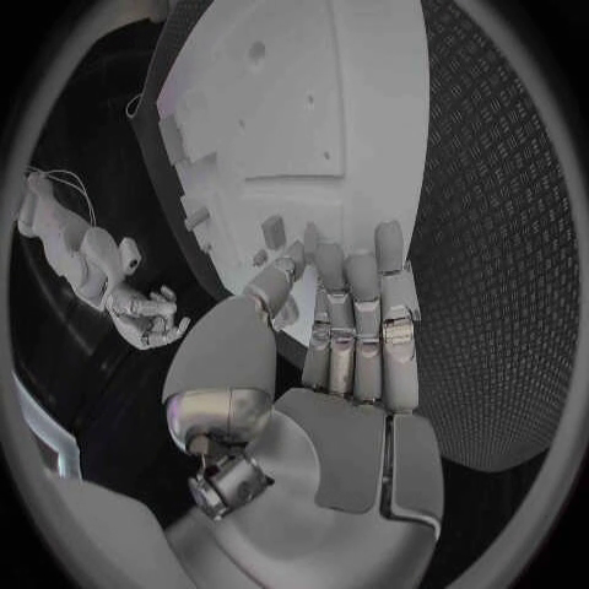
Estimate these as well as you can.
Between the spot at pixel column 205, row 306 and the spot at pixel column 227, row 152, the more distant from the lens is the spot at pixel column 205, row 306.
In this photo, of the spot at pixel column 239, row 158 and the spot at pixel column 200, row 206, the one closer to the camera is the spot at pixel column 239, row 158.
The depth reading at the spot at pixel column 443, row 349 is 11.9 cm.
